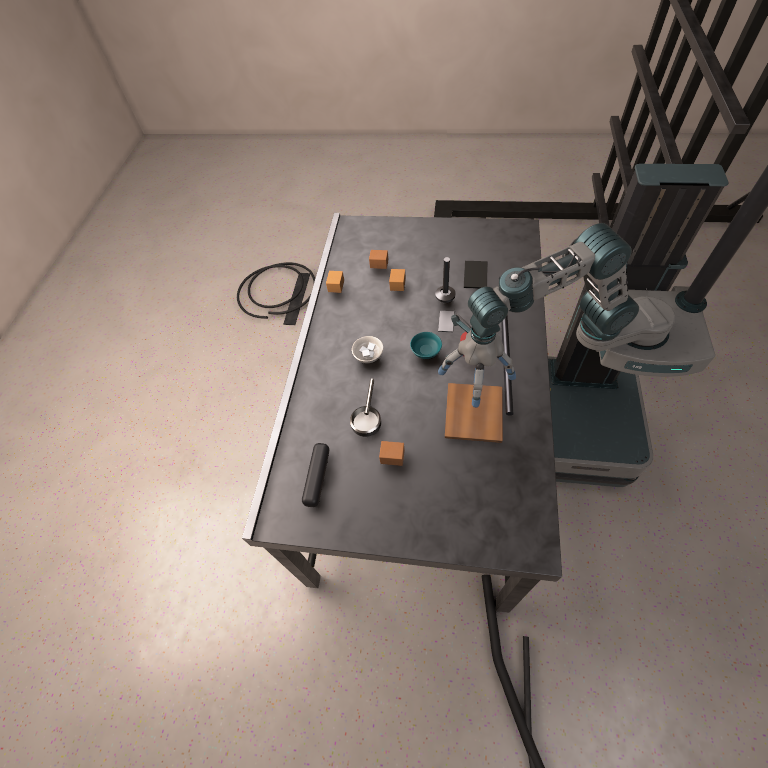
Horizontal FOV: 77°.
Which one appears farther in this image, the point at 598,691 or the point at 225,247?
the point at 225,247

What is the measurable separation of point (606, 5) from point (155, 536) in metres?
3.754

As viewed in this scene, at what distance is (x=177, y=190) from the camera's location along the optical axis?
345.2 cm

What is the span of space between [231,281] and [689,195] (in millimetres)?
2375

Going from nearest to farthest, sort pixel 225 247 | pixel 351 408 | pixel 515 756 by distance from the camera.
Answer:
pixel 351 408 < pixel 515 756 < pixel 225 247

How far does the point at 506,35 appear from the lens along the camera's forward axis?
3.018 metres

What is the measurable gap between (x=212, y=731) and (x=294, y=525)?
1.008 metres

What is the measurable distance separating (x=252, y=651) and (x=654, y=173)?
2046 mm

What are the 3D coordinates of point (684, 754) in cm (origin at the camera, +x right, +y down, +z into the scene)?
(96.8, 119.4, 155.3)

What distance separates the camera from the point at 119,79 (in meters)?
3.564

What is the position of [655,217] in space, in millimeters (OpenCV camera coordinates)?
(754, -462, 1338)

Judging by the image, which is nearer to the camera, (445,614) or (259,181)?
(445,614)

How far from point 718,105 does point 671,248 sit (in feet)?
1.562

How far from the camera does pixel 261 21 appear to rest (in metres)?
3.127

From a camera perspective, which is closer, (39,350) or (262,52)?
(39,350)

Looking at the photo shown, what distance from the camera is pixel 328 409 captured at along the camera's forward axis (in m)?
1.449

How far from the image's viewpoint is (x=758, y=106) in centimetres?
137.7

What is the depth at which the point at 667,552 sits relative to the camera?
1888 millimetres

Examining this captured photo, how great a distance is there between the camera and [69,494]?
221.7 cm

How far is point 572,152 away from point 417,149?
1081mm

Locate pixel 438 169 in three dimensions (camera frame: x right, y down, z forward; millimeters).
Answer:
(379, -1492, 3354)

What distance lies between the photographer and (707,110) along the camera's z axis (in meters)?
1.625

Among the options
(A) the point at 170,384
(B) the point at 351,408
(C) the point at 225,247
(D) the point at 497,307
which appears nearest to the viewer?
(D) the point at 497,307
